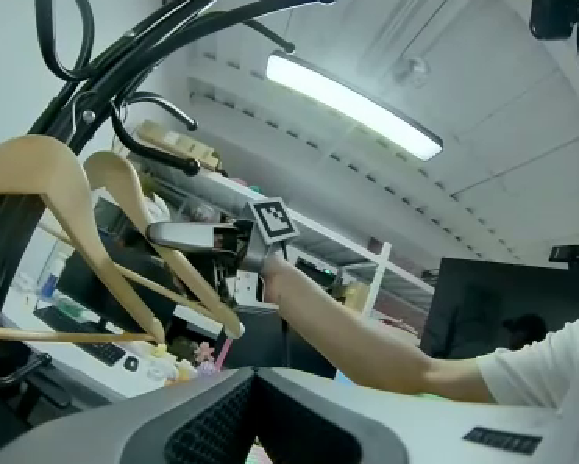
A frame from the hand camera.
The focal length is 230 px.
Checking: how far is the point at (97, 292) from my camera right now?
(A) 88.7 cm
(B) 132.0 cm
A
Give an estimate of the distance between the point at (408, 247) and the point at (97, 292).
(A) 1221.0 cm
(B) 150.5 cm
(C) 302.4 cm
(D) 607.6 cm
C
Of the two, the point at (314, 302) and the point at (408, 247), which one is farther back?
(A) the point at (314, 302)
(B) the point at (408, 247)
B
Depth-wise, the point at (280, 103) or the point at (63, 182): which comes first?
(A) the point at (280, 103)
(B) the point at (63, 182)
B
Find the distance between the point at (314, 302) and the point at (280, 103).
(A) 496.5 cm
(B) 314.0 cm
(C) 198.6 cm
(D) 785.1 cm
C
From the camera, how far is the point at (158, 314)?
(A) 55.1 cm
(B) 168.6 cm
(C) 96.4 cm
C
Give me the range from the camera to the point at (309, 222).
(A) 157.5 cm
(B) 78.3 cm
A
